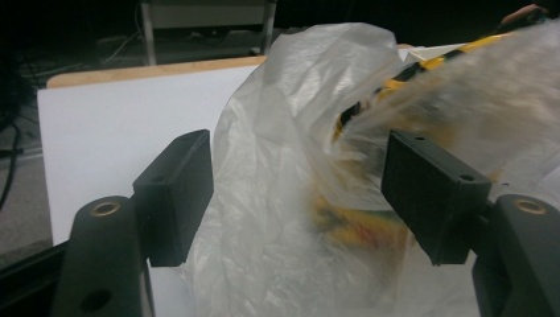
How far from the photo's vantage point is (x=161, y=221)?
7.6 cm

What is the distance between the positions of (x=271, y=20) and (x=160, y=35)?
2.399 feet

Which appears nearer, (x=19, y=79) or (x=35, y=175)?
(x=35, y=175)

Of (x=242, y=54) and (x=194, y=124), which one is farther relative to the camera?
(x=242, y=54)

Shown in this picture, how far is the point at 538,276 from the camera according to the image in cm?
4.8

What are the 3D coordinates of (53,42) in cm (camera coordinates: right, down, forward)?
(-114.6, -58.7, 143.8)

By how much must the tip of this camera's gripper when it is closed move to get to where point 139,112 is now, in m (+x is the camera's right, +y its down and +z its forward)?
(-0.172, -0.055, 0.218)

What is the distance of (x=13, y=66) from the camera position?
1.362 meters

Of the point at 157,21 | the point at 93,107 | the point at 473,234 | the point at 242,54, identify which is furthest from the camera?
the point at 242,54

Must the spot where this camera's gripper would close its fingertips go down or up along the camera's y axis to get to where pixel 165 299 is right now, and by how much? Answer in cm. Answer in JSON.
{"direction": "down", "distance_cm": 9.2}

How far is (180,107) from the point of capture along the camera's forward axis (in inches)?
13.89

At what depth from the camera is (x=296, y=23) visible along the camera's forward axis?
243.5 cm

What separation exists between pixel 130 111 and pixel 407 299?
0.335 m

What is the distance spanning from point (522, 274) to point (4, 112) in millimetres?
1647

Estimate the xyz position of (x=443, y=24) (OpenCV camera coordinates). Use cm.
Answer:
(81.5, -67.2, 142.2)

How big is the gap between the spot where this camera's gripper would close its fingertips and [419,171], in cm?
4.2

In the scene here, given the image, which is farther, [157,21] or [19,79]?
[157,21]

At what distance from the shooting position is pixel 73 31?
1348 millimetres

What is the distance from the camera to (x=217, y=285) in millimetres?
196

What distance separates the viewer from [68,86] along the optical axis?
0.373 m

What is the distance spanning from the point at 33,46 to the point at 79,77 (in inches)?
62.00

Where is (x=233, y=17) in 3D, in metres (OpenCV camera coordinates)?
(-0.299, -0.898, 1.818)

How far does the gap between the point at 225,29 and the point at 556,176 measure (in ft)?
7.294

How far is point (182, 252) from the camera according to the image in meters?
0.083

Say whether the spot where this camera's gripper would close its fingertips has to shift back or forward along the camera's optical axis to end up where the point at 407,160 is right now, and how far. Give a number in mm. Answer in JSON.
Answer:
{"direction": "back", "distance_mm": 22}

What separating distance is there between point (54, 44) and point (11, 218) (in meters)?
0.982

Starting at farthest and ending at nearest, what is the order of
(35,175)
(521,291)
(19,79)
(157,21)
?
(157,21) > (19,79) > (35,175) > (521,291)
